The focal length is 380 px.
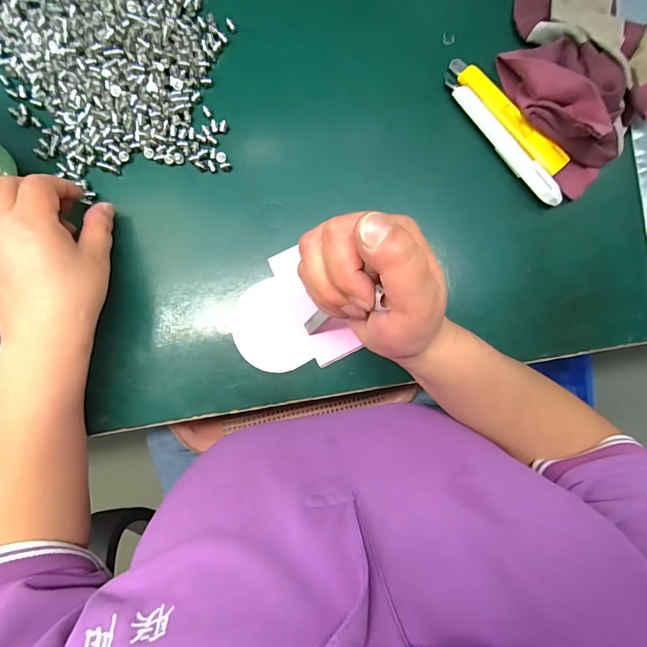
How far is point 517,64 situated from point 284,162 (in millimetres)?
203

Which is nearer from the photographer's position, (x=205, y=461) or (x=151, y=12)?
(x=205, y=461)

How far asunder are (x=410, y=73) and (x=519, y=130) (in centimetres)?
10.3

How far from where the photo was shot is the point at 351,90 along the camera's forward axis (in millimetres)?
323

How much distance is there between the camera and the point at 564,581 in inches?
6.99

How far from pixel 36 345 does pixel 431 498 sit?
262 millimetres

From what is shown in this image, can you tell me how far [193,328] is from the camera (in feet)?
1.023

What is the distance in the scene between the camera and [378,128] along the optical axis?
12.74 inches

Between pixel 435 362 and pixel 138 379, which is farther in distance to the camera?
pixel 138 379

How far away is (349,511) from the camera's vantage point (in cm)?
21.3

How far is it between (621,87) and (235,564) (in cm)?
41.6

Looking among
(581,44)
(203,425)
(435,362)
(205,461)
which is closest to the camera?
(435,362)

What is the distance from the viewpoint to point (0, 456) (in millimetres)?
246

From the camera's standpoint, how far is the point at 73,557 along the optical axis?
10.22 inches

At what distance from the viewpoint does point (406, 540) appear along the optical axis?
0.660ft

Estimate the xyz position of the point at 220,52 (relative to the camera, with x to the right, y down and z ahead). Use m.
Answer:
(-0.087, -0.229, 0.321)

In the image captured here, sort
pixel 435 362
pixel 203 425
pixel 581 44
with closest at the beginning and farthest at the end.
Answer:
pixel 435 362 < pixel 581 44 < pixel 203 425

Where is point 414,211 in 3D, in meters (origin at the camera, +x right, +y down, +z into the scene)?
(0.079, -0.096, 0.327)

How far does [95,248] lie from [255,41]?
0.220 meters

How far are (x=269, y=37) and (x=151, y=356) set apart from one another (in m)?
0.288

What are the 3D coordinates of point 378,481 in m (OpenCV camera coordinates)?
(0.034, 0.097, 0.233)

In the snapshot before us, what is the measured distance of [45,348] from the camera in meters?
0.245

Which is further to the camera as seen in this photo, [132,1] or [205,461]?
[132,1]
